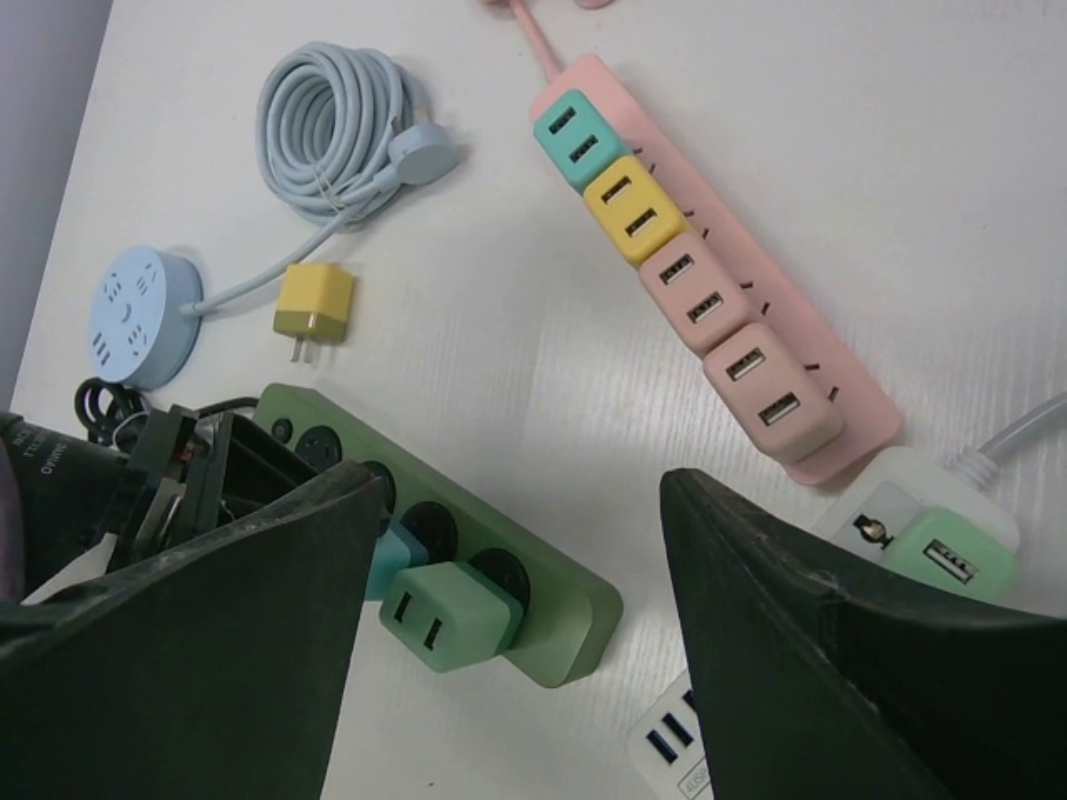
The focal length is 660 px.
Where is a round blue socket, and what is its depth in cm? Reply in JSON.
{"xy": [142, 309], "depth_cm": 48.4}
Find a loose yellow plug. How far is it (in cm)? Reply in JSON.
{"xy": [312, 305], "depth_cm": 39.2}
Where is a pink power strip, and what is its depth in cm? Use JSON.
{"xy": [859, 424], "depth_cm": 23.0}
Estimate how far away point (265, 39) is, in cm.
51.4
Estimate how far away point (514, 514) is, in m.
0.327
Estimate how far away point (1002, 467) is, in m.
0.230
